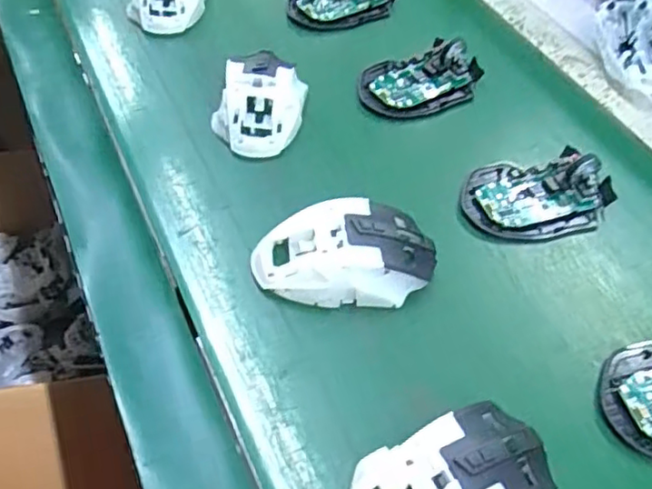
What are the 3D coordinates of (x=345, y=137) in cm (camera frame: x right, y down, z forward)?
(1.5, -8.3, 49.1)

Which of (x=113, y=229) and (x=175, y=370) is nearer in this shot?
(x=175, y=370)

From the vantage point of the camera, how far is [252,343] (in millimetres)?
372

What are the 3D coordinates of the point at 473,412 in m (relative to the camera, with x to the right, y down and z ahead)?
(0.077, 0.088, 0.329)

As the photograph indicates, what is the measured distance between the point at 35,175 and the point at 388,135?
0.88m

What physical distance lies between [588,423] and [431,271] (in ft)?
0.42

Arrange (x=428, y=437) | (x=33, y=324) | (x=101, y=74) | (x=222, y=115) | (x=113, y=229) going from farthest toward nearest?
(x=33, y=324), (x=101, y=74), (x=222, y=115), (x=113, y=229), (x=428, y=437)

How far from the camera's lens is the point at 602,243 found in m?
0.45

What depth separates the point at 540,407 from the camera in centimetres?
36.2

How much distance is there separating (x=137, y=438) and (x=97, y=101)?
296 mm

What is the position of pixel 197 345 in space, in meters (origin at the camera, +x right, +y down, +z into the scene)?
(-0.075, 0.059, 0.369)

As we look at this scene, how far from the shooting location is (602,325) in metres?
0.40

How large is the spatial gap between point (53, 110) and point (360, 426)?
335 millimetres

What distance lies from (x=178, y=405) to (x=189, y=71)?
0.977ft

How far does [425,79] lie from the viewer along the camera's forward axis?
53.8cm

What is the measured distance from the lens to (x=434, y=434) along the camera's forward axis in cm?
31.0

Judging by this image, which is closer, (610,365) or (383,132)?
(610,365)

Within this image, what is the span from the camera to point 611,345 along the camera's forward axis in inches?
15.55

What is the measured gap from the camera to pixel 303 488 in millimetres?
323

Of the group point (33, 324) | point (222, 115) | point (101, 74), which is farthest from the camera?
point (33, 324)

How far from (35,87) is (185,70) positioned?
117 millimetres

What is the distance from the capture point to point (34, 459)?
66.1 cm
